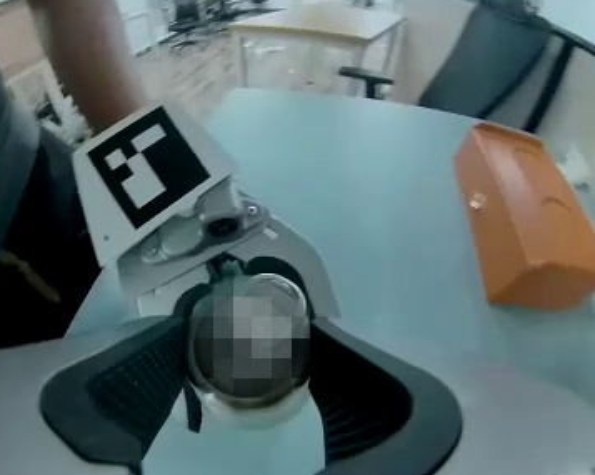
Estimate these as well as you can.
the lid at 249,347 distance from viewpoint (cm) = 9
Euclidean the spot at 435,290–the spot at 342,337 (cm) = 22
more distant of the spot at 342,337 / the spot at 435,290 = spot at 435,290
